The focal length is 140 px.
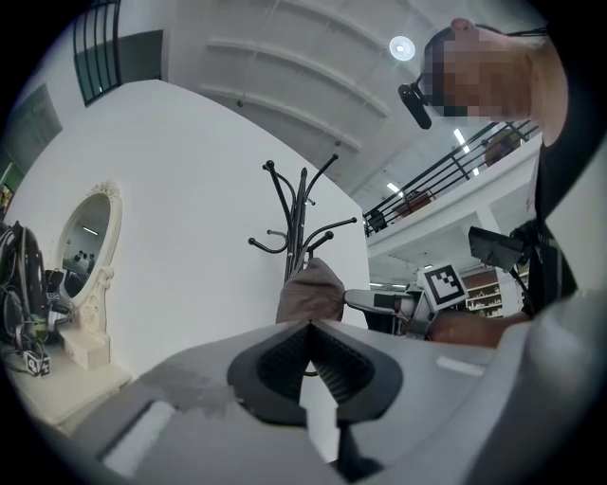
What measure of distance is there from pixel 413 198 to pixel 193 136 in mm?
3692

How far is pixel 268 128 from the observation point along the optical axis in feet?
12.379

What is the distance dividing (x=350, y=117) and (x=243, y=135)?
411.0 centimetres

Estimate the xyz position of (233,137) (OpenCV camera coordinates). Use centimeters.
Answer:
(-55.1, -81.5, 87.5)

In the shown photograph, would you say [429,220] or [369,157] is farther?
[369,157]

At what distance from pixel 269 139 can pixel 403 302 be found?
1389 mm

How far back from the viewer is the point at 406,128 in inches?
107.59

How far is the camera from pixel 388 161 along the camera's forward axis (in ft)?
11.264

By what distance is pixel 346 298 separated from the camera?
25.1 cm

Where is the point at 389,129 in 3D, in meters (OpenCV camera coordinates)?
(2.444, -3.388, 3.173)

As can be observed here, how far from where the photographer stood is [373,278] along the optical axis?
16.353 ft

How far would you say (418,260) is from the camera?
3559 millimetres

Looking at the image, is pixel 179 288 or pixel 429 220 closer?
pixel 179 288

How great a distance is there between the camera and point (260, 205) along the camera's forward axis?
767 millimetres

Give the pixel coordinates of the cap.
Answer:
(308,294)

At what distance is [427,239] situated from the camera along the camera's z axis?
93.47 inches

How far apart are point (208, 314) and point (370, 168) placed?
15.905ft
